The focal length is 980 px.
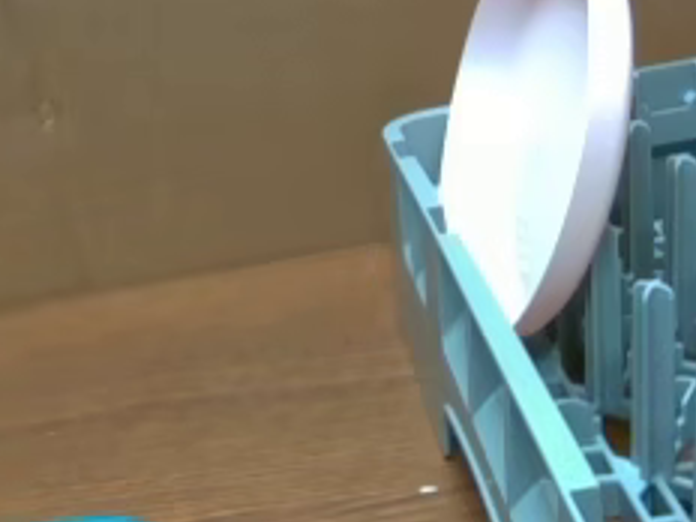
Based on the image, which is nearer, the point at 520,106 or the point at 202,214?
the point at 520,106

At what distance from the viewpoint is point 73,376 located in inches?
21.38

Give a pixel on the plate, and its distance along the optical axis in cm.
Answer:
[538,103], 46.0 cm

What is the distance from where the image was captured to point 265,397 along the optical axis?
49.5cm

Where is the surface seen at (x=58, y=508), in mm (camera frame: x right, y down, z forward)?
(-132, 113, 428)

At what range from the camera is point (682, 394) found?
1.271 ft

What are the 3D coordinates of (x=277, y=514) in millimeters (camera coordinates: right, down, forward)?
(-30, 107, 405)

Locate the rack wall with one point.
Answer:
[553,508]

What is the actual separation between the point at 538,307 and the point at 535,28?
153 millimetres

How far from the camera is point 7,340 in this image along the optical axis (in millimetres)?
598

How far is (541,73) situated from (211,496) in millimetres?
241

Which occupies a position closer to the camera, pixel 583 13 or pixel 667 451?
pixel 667 451

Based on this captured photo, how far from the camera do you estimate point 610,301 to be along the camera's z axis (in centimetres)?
42.4

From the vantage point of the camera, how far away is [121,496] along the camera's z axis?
429mm

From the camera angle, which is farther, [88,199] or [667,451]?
[88,199]

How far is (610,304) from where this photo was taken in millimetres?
424

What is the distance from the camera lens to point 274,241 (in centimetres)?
63.6

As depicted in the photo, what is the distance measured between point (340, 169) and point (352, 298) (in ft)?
0.29

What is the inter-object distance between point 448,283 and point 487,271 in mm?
68
